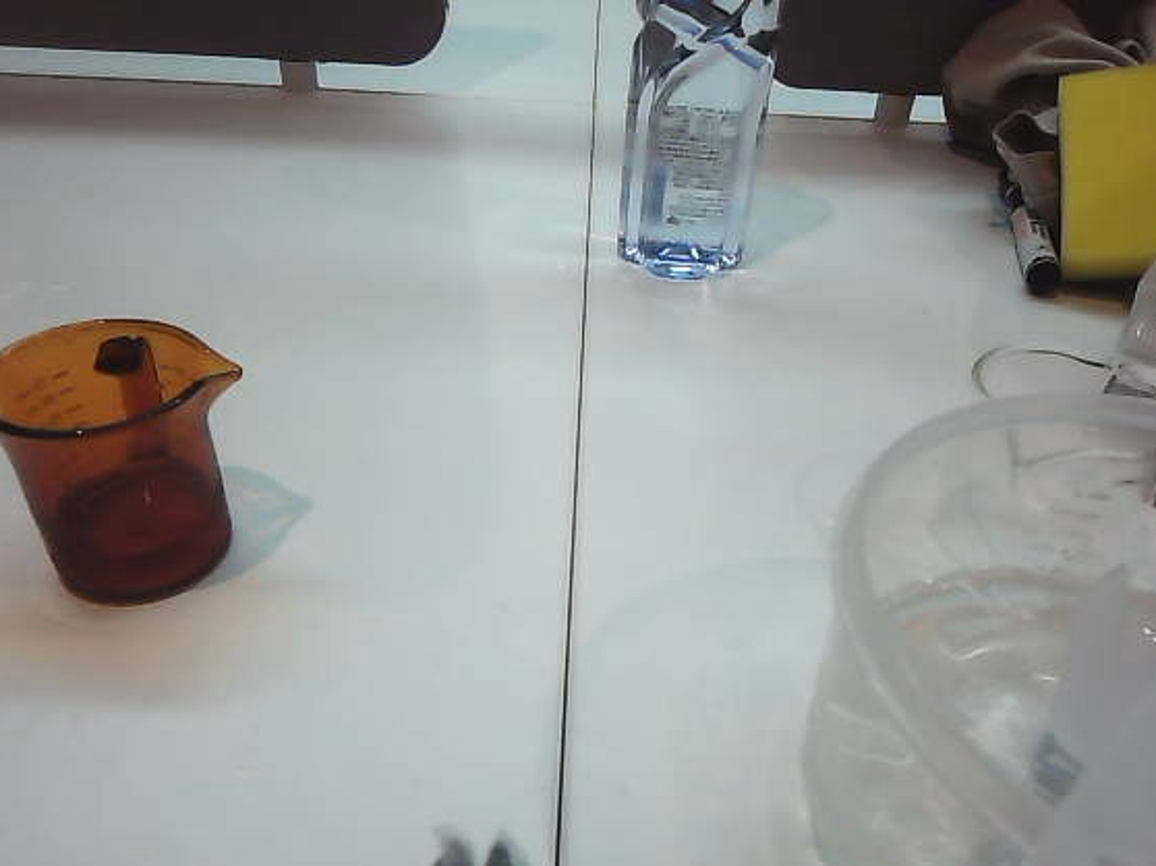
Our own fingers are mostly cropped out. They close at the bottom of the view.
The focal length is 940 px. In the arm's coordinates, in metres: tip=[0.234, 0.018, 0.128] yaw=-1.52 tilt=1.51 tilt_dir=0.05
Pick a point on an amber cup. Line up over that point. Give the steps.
Amber cup: pixel (102, 456)
Going straight down, the gripper lands: below the picture
Error right in the picture: about -0.109 m
Error up in the picture: about 0.141 m
Picture right, in the arm's axes = (cos(yaw), sin(yaw)) = (cos(-1.52), sin(-1.52)) = (0.051, -0.999)
Picture up, in the arm's axes = (-sin(yaw), cos(yaw)) = (0.999, 0.051)
Move = error right * picture right + error up * picture up = -0.109 * (0.051, -0.999) + 0.141 * (0.999, 0.051) = (0.135, 0.116) m
Goal = tip + move = (0.234, 0.018) + (0.135, 0.116) = (0.369, 0.134) m
Length of the move = sqrt(0.135^2 + 0.116^2) = 0.178 m
Lined up before moving (within 0.02 m)? 0.178 >= 0.02, so no
